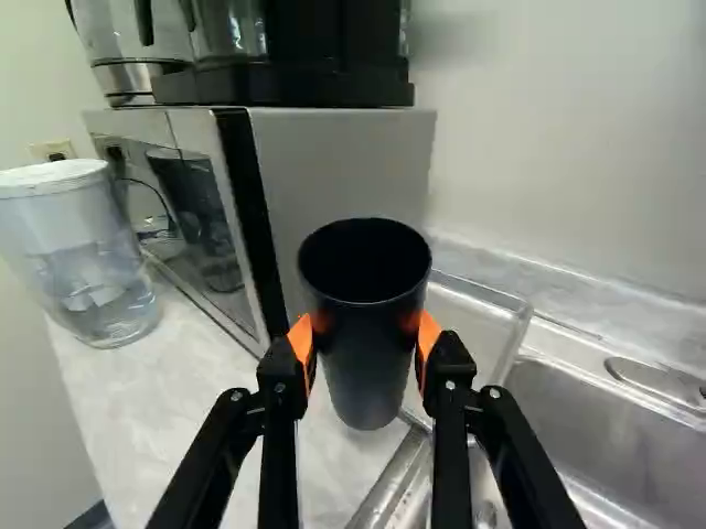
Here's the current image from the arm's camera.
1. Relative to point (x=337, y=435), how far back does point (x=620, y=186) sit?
~7.2 cm.
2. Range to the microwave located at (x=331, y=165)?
~29.0 cm.
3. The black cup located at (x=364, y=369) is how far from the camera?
~16.6 cm.
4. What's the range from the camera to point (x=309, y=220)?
~29.1 cm.
